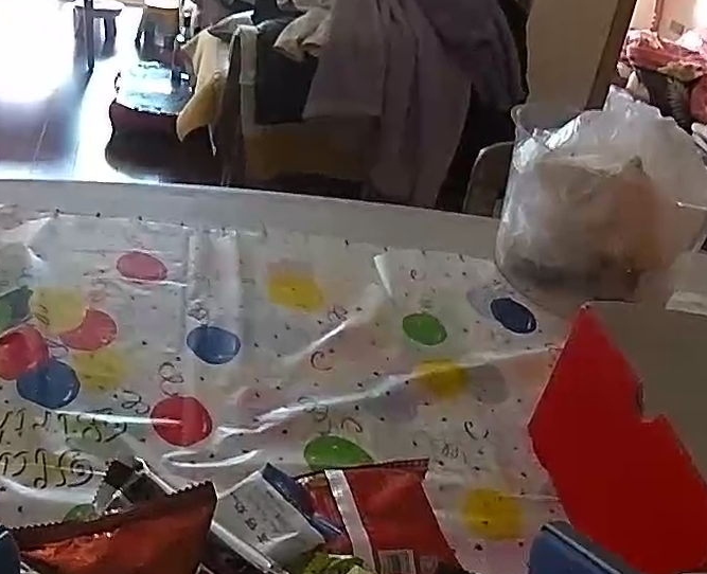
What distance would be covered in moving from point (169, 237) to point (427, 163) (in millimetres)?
1559

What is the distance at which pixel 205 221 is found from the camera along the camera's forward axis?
0.715 metres

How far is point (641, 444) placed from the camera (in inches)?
16.66

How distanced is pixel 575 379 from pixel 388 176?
1.691 meters

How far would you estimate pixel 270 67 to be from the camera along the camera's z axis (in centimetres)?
205.3

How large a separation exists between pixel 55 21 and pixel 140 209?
348.0 cm

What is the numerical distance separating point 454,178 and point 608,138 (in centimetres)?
160.4

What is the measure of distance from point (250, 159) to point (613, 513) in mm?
1890

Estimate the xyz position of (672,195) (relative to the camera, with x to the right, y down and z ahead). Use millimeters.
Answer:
(282, -83, 658)

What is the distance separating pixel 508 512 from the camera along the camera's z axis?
0.478 m

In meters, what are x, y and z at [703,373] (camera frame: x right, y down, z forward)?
(0.268, 0.062, 0.563)

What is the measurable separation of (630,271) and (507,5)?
172.5 centimetres

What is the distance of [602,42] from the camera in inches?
93.35

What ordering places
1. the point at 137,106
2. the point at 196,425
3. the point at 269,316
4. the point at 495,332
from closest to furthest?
the point at 196,425, the point at 269,316, the point at 495,332, the point at 137,106

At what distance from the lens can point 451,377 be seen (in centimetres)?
59.2

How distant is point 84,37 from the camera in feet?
11.840

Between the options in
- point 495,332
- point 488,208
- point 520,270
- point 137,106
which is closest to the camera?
point 495,332

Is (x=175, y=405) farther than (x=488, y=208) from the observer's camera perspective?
No

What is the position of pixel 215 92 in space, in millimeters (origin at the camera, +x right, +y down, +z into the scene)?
(-389, -565, 2226)

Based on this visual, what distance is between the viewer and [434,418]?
1.781 feet

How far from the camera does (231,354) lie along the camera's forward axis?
55.4cm

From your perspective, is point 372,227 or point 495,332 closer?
point 495,332
